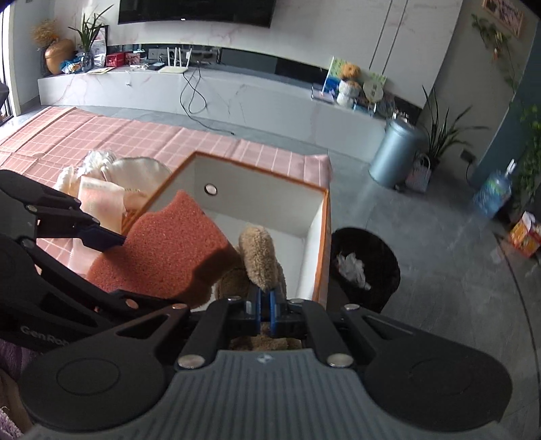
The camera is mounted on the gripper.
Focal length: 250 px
**Question:** Between the brown plush toy at pixel (x=259, y=257) and point (x=367, y=153), how far is it? Tell me briefly.
**Answer:** Just about 170.5 cm.

**Question:** Quick one: depth of the brown plush toy at pixel (x=259, y=257)? Tell me briefly.
**Answer:** Somewhere near 13.7 cm.

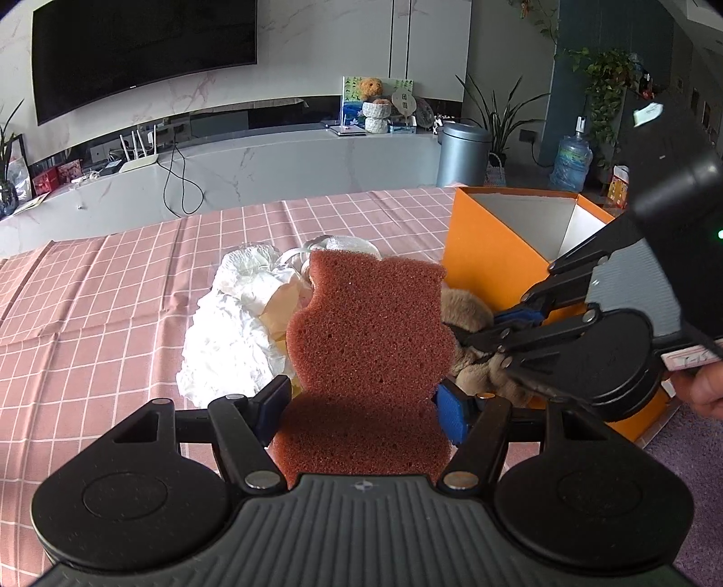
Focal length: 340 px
**Question:** Between the brown sponge at pixel (x=371, y=334) and point (x=525, y=62), how far is it? Tell me briefly.
**Answer:** Just about 247.5 cm.

**Question:** Quick one: depth of the brown sponge at pixel (x=371, y=334)? Tell me briefly.
**Answer:** Somewhere near 13.7 cm.

